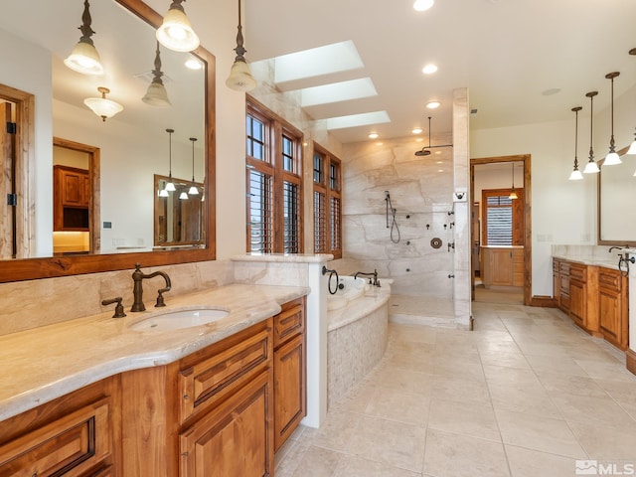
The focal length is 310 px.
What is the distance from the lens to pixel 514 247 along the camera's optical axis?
7.30 m

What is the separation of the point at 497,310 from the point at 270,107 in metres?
4.74

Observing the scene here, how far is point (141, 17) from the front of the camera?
1685 mm

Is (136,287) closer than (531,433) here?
Yes

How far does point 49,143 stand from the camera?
1269mm

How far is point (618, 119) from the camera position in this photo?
4.21m

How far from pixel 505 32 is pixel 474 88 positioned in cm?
119

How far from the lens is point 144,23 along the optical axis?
1.71 metres

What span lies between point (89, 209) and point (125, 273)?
13.7 inches

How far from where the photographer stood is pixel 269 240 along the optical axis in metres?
3.86

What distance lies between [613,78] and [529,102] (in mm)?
899

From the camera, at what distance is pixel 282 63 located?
12.4 feet

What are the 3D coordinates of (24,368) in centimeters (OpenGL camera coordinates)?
(-76, -34, -80)

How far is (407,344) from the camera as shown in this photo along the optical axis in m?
3.62

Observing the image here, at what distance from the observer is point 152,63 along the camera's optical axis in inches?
69.6

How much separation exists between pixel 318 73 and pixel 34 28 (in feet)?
9.42

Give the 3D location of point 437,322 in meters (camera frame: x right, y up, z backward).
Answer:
(1.64, -1.15, -4.24)

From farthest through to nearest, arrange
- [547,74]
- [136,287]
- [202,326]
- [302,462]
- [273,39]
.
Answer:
[547,74] → [273,39] → [302,462] → [136,287] → [202,326]

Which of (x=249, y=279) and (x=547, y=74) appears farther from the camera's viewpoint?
(x=547, y=74)

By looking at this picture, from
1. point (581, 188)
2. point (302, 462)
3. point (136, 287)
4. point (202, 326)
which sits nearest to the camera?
point (202, 326)

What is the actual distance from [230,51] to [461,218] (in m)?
3.28

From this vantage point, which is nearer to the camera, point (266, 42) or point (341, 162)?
point (266, 42)

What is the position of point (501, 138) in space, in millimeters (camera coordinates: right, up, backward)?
(3253, 1772, -5484)
